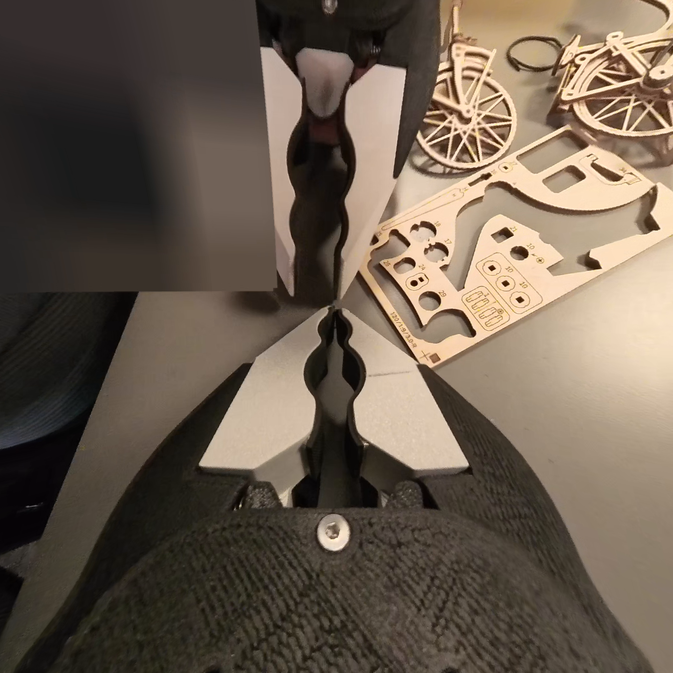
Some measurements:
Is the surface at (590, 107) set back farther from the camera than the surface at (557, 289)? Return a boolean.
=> true
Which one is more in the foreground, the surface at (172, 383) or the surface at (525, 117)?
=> Closer: the surface at (172, 383)
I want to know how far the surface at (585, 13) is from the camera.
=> 21.1 cm from the camera.
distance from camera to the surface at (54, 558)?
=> Roughly 13.9 cm.
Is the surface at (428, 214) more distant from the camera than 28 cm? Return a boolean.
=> false
